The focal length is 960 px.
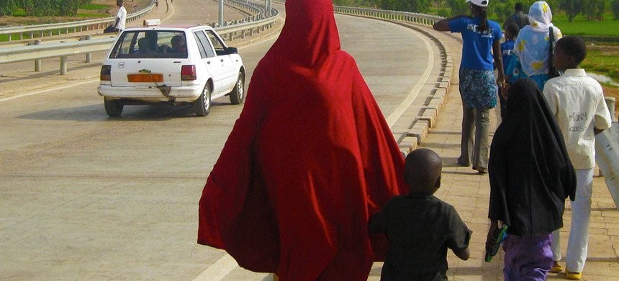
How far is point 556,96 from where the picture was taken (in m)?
5.88

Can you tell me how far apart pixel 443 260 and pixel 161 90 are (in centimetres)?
1124

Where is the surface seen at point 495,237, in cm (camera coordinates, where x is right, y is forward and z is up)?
(96, 497, -50)

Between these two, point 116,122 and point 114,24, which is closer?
point 116,122

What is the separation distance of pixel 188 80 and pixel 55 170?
186 inches

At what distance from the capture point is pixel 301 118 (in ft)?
12.6

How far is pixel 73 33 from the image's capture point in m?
47.6

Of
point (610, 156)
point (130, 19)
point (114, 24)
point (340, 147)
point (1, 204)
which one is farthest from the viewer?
point (130, 19)

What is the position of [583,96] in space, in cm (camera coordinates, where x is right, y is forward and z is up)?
(169, 589, 27)

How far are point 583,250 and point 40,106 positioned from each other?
40.4 ft

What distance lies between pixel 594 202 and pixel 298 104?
5.82 meters

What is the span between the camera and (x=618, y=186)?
5.95 metres

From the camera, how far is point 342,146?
3816 millimetres

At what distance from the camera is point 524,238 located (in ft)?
17.0

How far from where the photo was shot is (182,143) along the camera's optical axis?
12.7m

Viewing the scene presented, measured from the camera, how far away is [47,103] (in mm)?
17018

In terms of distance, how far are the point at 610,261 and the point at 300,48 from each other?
148 inches

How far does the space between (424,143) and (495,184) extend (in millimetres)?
6868

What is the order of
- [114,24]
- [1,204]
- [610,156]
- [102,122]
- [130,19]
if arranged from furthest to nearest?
[130,19] → [114,24] → [102,122] → [1,204] → [610,156]

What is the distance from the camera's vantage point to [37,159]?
11.2 m

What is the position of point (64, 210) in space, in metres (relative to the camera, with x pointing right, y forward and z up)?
(-2.16, 8.48, -0.61)

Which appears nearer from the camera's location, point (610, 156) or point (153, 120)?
point (610, 156)

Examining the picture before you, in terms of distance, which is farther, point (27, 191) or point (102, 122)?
point (102, 122)
